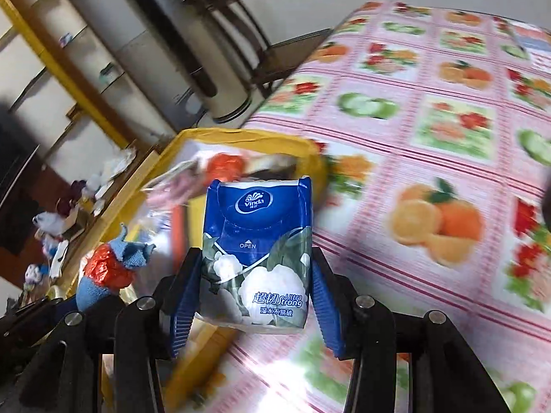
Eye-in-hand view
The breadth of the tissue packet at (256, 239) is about 5 cm.
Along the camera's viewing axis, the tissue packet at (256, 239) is 11 cm out.
